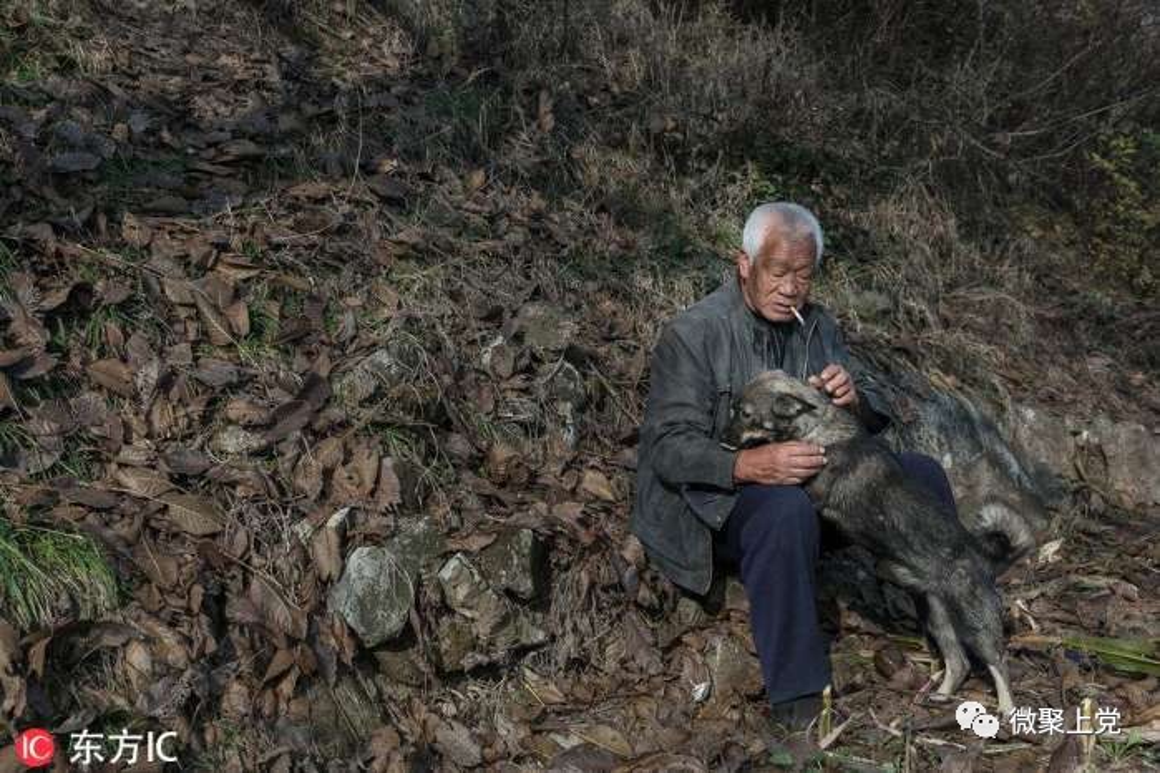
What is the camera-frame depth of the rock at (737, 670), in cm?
455.5
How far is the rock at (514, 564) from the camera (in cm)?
437.9
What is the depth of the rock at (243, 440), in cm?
436.3
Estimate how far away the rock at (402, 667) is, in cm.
412.9
